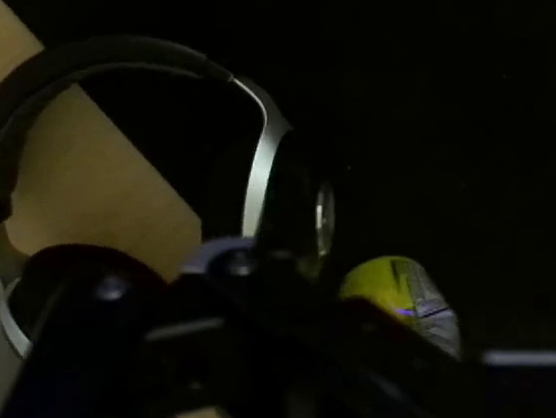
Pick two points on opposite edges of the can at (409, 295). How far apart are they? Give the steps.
True size ≈ 7.9 cm
Endpoints: (354, 267), (457, 320)
Size in the image = √((457 − 354)² + (320 − 267)²) = 116 px
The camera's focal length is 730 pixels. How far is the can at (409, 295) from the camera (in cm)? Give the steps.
Distance from the camera = focal length × true size / size in the image = 730 × 7.9 / 116 = 49.7 cm
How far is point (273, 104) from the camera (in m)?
0.420
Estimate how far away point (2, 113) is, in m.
0.406
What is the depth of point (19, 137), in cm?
42.8
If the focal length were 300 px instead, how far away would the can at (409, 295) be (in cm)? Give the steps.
Distance from the camera = focal length × true size / size in the image = 300 × 7.9 / 116 = 20.4 cm
